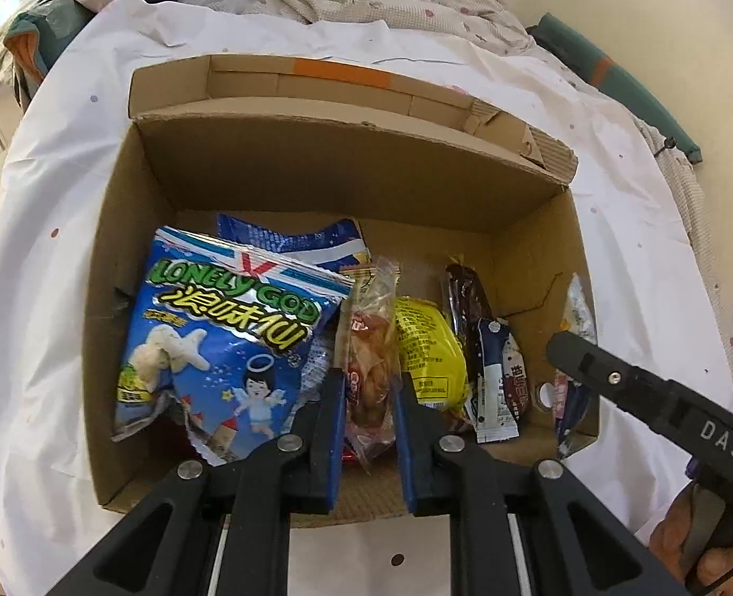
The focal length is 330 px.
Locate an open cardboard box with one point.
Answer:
(342, 170)

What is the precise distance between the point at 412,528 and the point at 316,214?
9.47 inches

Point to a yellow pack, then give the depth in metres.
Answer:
(429, 350), 0.170 metres

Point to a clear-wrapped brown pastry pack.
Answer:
(369, 361)

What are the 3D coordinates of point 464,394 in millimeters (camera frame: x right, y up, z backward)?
(57, -57, -180)

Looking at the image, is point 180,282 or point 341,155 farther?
point 341,155

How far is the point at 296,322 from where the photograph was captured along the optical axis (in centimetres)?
13.8

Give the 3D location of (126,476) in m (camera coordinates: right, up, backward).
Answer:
(-0.113, -0.084, -0.105)

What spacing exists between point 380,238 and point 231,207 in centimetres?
11.5

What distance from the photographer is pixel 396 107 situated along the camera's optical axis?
299 mm

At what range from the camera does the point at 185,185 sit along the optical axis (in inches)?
6.97

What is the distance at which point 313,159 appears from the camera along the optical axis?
0.172 metres

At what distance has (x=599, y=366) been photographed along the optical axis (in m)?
0.111

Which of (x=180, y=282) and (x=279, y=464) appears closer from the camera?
(x=279, y=464)

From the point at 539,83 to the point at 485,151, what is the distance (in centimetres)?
58.5

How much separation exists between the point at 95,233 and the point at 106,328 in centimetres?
4.2

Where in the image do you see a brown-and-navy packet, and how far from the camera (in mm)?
(494, 376), 211 mm

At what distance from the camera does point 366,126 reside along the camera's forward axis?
149 millimetres

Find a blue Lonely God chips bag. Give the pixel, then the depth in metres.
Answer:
(220, 345), 0.118 metres

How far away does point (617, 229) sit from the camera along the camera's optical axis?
1.280ft

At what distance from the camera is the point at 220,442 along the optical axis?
4.51 inches

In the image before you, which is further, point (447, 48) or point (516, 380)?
point (447, 48)
